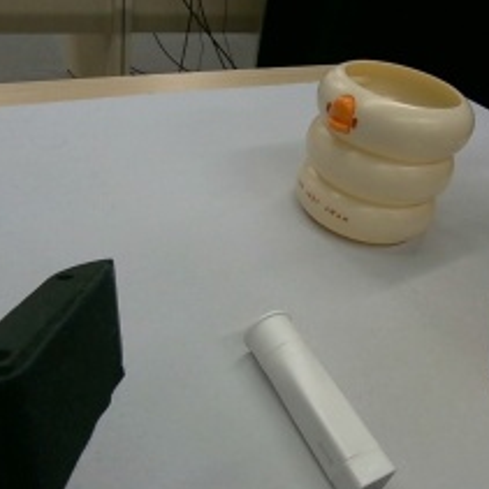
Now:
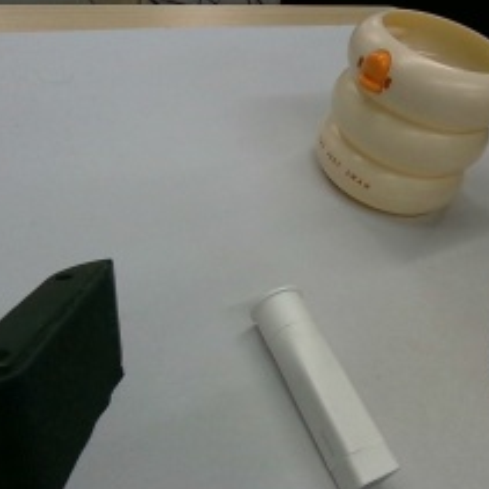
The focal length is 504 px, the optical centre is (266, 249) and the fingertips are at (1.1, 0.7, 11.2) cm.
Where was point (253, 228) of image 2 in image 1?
[242, 264]
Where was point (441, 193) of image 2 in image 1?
[416, 221]
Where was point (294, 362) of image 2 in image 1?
[288, 379]
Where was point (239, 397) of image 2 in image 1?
[238, 418]
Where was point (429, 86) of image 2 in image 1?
[393, 123]
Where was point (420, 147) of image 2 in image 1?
[391, 178]
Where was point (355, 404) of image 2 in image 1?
[349, 413]
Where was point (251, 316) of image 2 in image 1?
[245, 342]
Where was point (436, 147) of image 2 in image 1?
[406, 177]
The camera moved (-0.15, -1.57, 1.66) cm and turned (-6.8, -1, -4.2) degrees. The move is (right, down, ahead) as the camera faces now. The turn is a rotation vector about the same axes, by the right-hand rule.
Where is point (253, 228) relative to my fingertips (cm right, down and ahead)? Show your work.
In image 1: (242, 264)
Lens distortion: small
Without the rotation = (242, 264) rotated by (6.8, 1, 4.2) degrees = (252, 203)
Parallax in y = 203 − 228 = -25 px
Pixels from centre = 203 − 249 = -46 px
Depth = (focal length × move down − pixels from centre × move ahead) ÷ parallax = (504 × (-1.57) − (-46) × 1.66) ÷ (-25) = (-791.28 − (-76.36)) ÷ (-25) = -714.92 ÷ (-25) = 28.6 cm
Right of the camera = (x − centre x) × depth ÷ focal length = (253 − 266) × 28.6 ÷ 504 = -0.7 cm
Down from the camera = (y − centre y) × depth ÷ focal length = (228 − 249) × 28.6 ÷ 504 = -1.2 cm
Offset = (right, down, depth) − fingertips = (-0.7, -1.2, 28.6) − (1.1, 0.7, 11.2) = (-1.8, -1.9, 17.4) cm
Between the fingers? no
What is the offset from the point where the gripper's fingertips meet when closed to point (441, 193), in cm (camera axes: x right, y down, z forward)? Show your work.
In image 1: (416, 221)
Lens distortion: small
Without the rotation = (416, 221) rotated by (6.8, 1, 4.2) degrees = (431, 172)
Parallax in y = 172 − 193 = -21 px
Pixels from centre = 172 − 249 = -77 px
Depth = (focal length × move down − pixels from centre × move ahead) ÷ parallax = (504 × (-1.57) − (-77) × 1.66) ÷ (-21) = (-791.28 − (-127.82)) ÷ (-21) = -663.46 ÷ (-21) = 31.6 cm
Right of the camera = (x − centre x) × depth ÷ focal length = (441 − 266) × 31.6 ÷ 504 = 11.0 cm
Down from the camera = (y − centre y) × depth ÷ focal length = (193 − 249) × 31.6 ÷ 504 = -3.5 cm
Offset = (right, down, depth) − fingertips = (11.0, -3.5, 31.6) − (1.1, 0.7, 11.2) = (9.9, -4.2, 20.4) cm
Between the fingers? no
